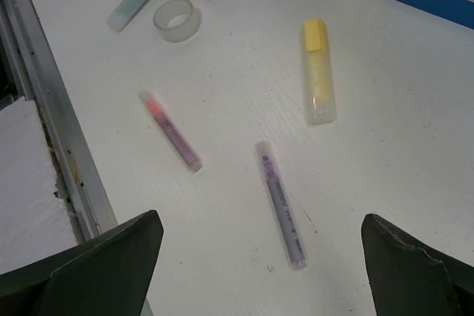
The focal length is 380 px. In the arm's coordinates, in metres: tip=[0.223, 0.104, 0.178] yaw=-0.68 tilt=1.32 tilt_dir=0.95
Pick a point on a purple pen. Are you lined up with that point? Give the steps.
Purple pen: pixel (283, 205)
Where the gripper would land if it went straight down: (314, 288)
Offset right in the image ~ -0.023 m
Offset up in the image ~ 0.068 m
Image right, in the arm's axes = (cos(yaw), sin(yaw)) = (cos(-0.68), sin(-0.68)) = (0.778, -0.629)
Image up, in the arm's axes = (-sin(yaw), cos(yaw)) = (0.629, 0.778)
Move = offset right * image right + offset up * image up = -0.023 * (0.778, -0.629) + 0.068 * (0.629, 0.778) = (0.025, 0.067) m
Goal = tip + move = (0.223, 0.104) + (0.025, 0.067) = (0.248, 0.171) m
Length of the move = sqrt(0.025**2 + 0.067**2) = 0.072 m
Lined up (within 0.02 m)? 0.072 >= 0.02, so no
